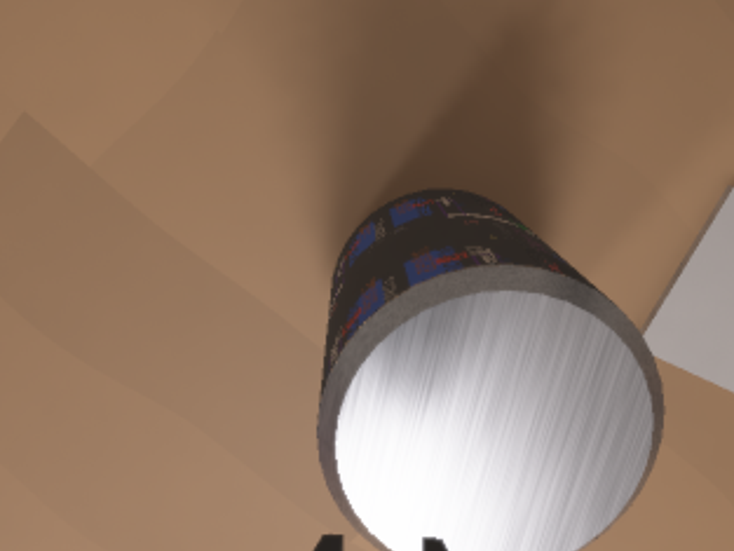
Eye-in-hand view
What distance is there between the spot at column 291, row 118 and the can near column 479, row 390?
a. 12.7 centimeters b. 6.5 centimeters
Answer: a
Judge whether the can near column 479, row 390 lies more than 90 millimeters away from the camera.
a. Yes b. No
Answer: a
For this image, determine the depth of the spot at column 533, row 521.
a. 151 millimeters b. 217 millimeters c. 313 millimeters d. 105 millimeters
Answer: a
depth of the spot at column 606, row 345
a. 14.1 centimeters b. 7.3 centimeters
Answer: a
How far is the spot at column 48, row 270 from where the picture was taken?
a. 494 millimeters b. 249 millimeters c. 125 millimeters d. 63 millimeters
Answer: b
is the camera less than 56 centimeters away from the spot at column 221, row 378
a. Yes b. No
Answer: a
